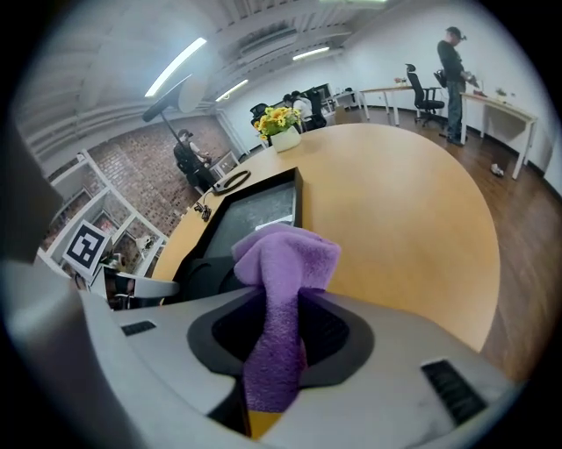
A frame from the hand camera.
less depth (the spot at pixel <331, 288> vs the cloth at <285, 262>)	cloth at <285, 262>
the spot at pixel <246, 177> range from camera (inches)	18.9
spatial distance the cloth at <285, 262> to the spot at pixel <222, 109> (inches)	233.7
